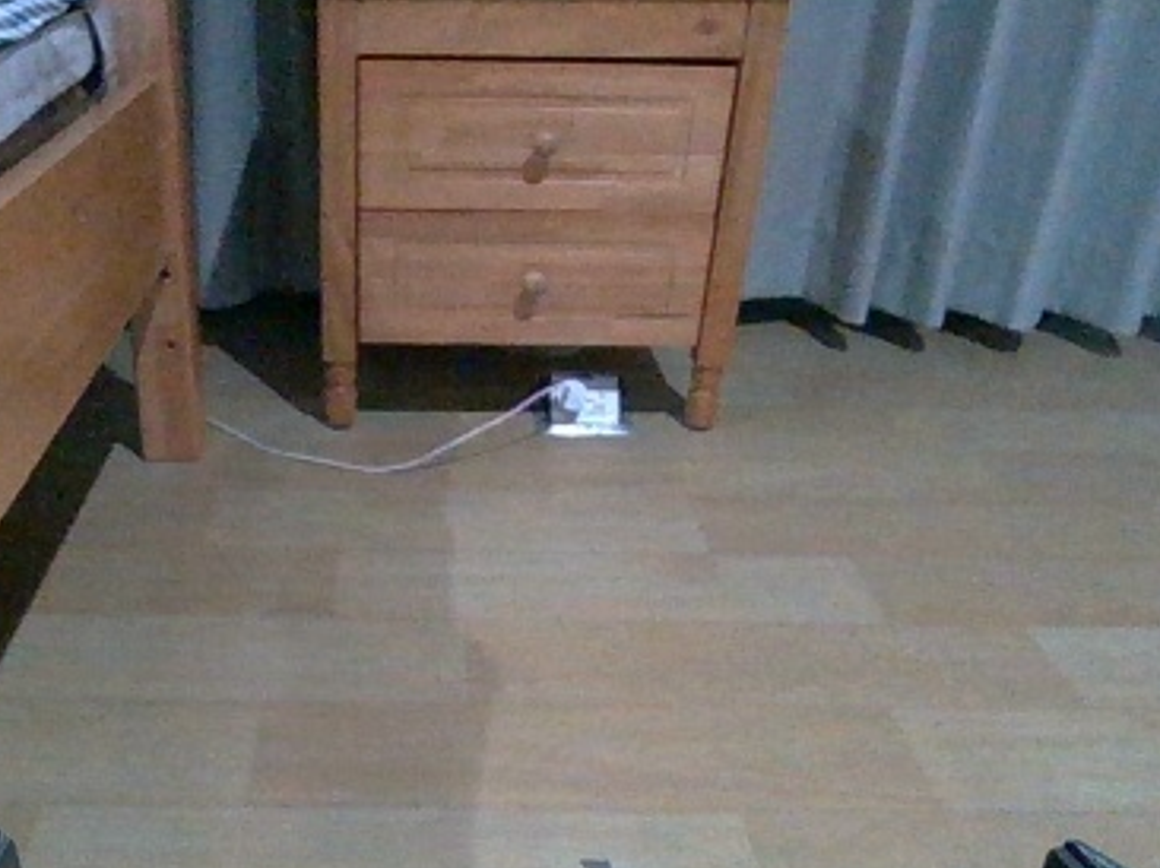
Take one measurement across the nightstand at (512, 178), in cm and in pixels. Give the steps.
True size ≈ 44.5 cm
Edges: (321, 178), (759, 178)
Size in pixels = 759 - 321 = 438 px
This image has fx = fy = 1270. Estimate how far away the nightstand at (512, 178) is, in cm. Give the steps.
Depth = focal length × true size / size in pixels = 1270 × 44.5 / 438 = 129.0 cm
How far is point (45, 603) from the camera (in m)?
1.108
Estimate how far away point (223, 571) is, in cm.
116.3
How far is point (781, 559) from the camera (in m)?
1.194
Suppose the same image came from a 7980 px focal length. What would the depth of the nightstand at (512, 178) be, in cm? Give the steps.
Depth = focal length × true size / size in pixels = 7980 × 44.5 / 438 = 810.8 cm
